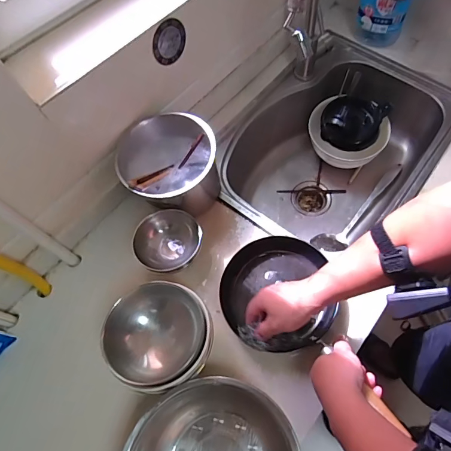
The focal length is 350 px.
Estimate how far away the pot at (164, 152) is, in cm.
66.4
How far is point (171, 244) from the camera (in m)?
0.600
